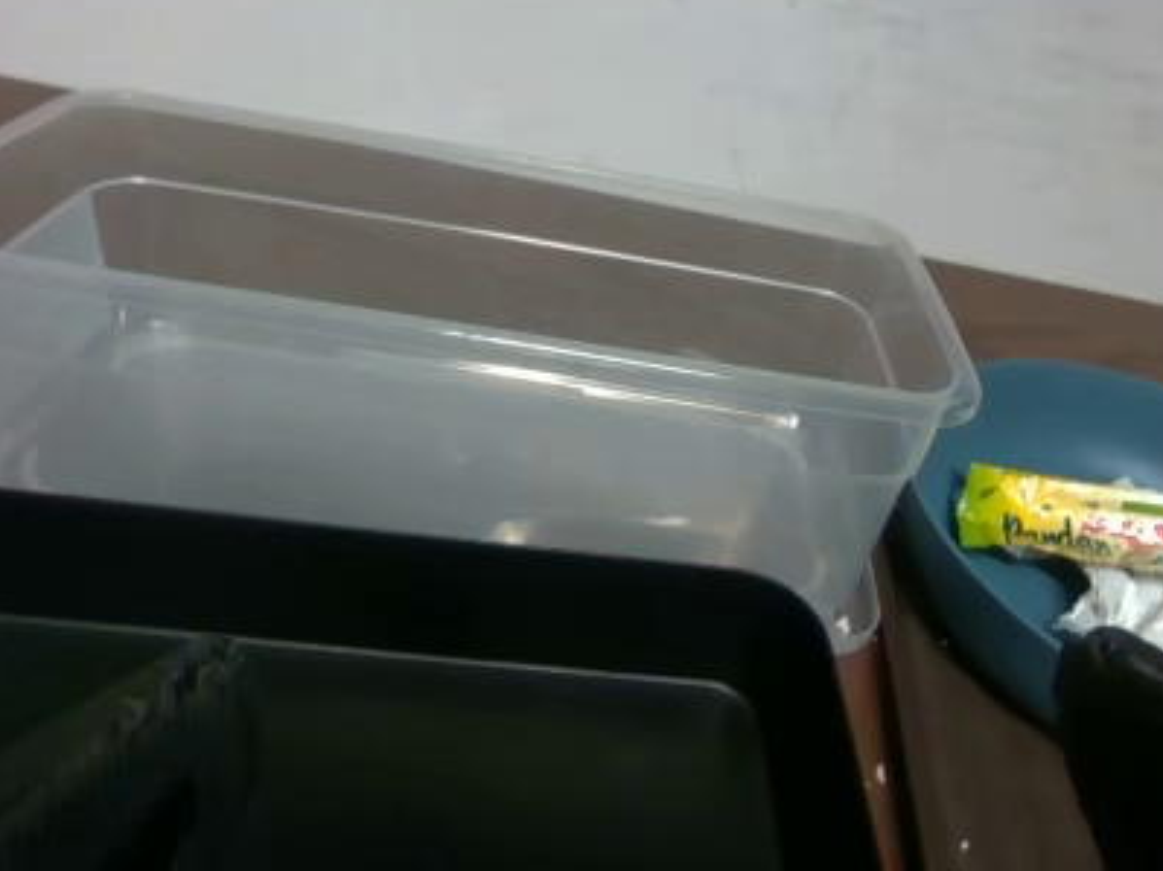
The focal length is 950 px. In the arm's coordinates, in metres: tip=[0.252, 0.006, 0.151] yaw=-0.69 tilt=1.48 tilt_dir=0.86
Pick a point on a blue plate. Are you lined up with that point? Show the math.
Blue plate: pixel (1074, 420)
Spot straight below the gripper: below the picture
Gap right in the picture ~ 0.218 m
Gap up in the picture ~ 0.277 m
Picture right, in the arm's axes = (cos(yaw), sin(yaw)) = (cos(-0.69), sin(-0.69)) = (0.771, -0.637)
Picture up, in the arm's axes = (-sin(yaw), cos(yaw)) = (0.637, 0.771)
Move = gap right * picture right + gap up * picture up = 0.218 * (0.771, -0.637) + 0.277 * (0.637, 0.771) = (0.345, 0.075) m
New position = tip + move = (0.252, 0.006) + (0.345, 0.075) = (0.597, 0.081) m
Length of the move = sqrt(0.345**2 + 0.075**2) = 0.353 m
Lined up (within 0.02 m)? 0.353 >= 0.02, so no
